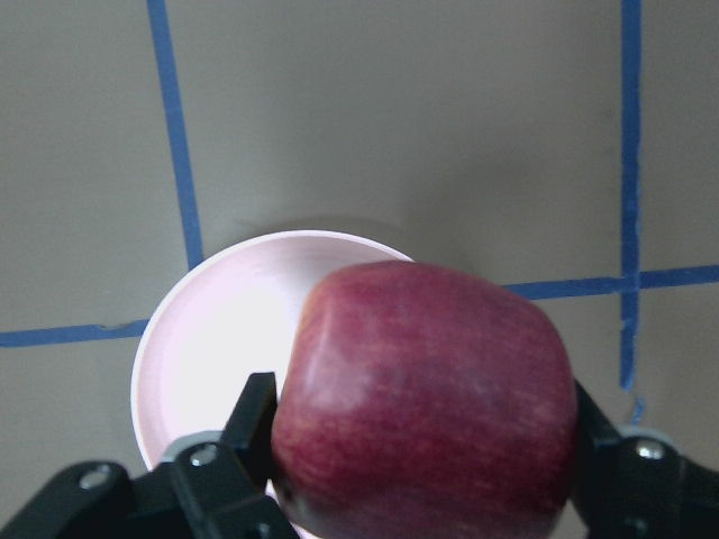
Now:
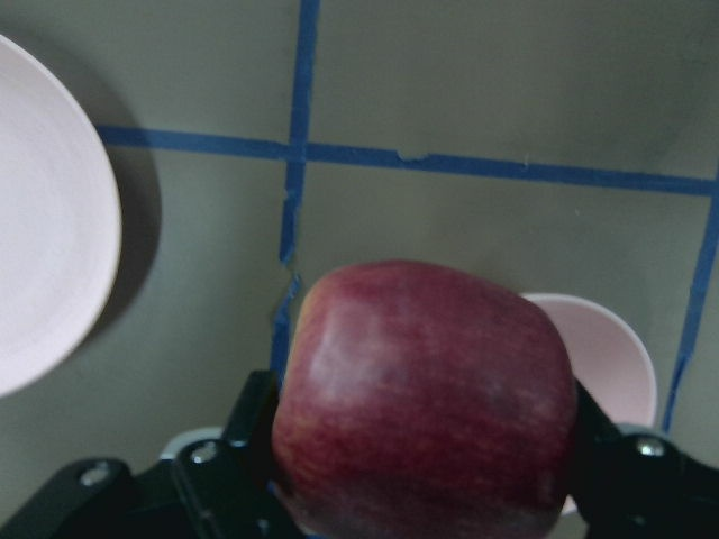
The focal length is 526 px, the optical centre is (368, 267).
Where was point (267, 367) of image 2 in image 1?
hidden
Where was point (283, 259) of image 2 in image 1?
[625, 386]
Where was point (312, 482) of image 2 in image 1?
moved
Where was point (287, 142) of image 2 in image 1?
[619, 275]
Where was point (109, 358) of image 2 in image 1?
hidden
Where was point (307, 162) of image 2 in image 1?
[641, 291]
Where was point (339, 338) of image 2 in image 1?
moved
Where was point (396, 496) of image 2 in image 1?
moved
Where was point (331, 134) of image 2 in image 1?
[663, 260]
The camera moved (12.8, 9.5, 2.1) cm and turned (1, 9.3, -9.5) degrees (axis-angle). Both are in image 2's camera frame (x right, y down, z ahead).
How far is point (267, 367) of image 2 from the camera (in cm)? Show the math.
In image 1: hidden, so can't triangulate
Depth ≈ 30.0 cm
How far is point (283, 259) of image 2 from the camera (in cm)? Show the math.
In image 1: (625, 386)
Lens distortion: small
With the camera's turn undone = (625, 386) rotated by (-1, -9.3, 9.5) degrees = (505, 420)
Parallax in x = 505 - 283 = 222 px
Pixels from centre = 505 - 368 = 137 px
Depth = (focal length · move right - pixels from centre · move ahead) / parallax = (526 · 12.8 - 137 · 2.1) / 222 = (6732.8 - 287.7) / 222 = 6445.1 / 222 = 29.0 cm
